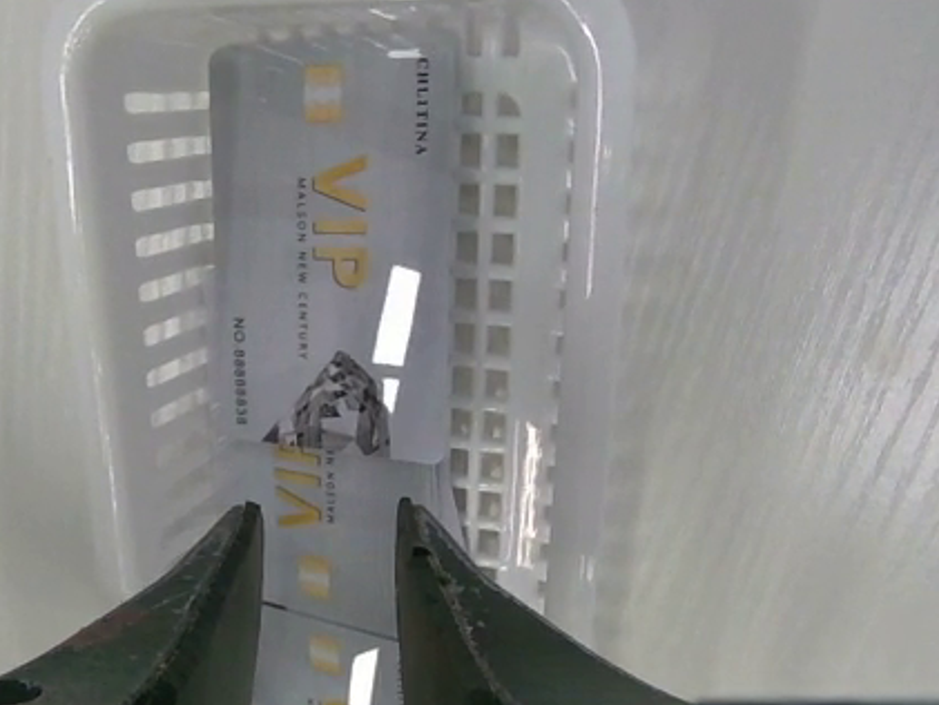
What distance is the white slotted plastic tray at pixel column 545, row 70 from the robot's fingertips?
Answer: 0.09 meters
